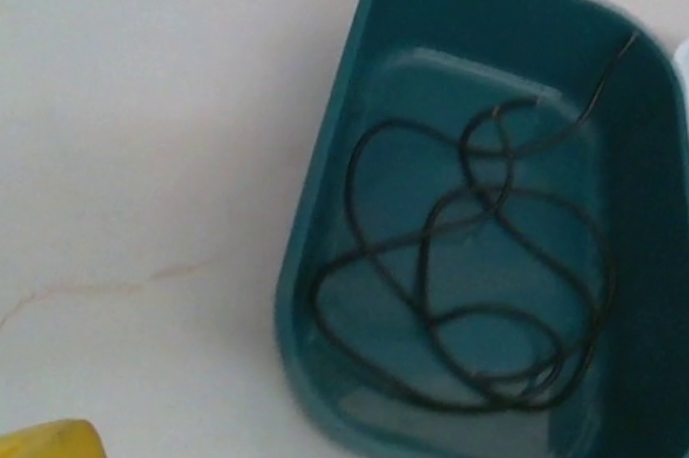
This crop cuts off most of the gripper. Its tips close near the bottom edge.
The camera sees the teal bin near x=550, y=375 at a depth of 29.2 cm.
To be in line with the teal bin, the fingertips should slide 5.5 cm to the right.
